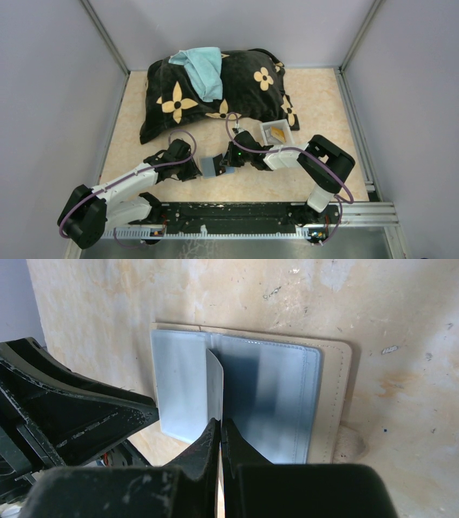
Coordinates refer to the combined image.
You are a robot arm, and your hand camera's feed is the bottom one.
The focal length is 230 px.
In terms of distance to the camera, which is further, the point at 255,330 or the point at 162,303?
the point at 162,303

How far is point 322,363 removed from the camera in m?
0.116

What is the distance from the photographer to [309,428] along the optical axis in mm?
129

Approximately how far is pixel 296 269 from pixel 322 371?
51mm

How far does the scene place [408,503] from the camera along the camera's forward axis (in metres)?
0.107

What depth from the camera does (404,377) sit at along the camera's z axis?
3.75 inches

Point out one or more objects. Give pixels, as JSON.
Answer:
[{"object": "clear pockets", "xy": [270, 388]}]

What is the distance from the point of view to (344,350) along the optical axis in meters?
0.108

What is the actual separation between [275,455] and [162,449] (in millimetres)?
157

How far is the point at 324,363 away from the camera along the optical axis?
11.5cm

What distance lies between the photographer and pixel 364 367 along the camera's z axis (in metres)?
0.104

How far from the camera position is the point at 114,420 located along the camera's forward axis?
0.194 m

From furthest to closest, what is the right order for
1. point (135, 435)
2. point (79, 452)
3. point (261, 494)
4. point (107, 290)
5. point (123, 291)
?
point (135, 435) → point (107, 290) → point (123, 291) → point (79, 452) → point (261, 494)

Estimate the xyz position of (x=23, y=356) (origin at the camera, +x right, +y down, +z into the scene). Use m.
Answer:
(-0.164, -0.026, 0.183)

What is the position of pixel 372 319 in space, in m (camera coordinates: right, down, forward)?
(0.060, -0.029, 0.097)

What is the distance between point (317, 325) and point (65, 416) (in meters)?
0.184

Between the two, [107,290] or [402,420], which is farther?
[107,290]

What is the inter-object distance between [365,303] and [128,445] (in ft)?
1.064
